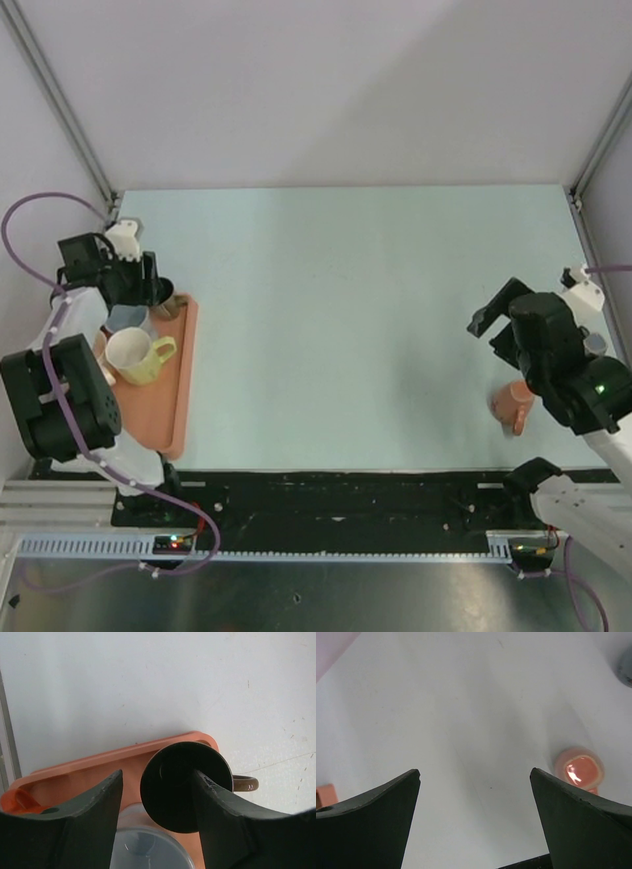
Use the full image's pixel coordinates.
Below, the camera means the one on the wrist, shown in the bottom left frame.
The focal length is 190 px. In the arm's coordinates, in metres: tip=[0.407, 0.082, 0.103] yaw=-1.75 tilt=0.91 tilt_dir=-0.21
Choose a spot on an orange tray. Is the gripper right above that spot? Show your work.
Orange tray: pixel (84, 775)
Going straight down, the gripper lands at: (155, 768)
Gap right in the image ≈ -0.081 m
Gap up in the image ≈ -0.007 m
Image right, in the arm's axes = (cos(yaw), sin(yaw)) = (cos(-1.75), sin(-1.75)) = (-0.178, -0.984)
Image up, in the arm's axes = (-sin(yaw), cos(yaw)) = (0.984, -0.178)
Move = gap right * image right + gap up * image up = -0.081 * (-0.178, -0.984) + (-0.007) * (0.984, -0.178) = (0.008, 0.081) m
New position = tip + move = (0.407, 0.082) + (0.008, 0.081) = (0.415, 0.163) m
Distance to move = sqrt(0.008^2 + 0.081^2) = 0.081 m
Lined up (within 0.02 m)? 0.081 >= 0.02, so no
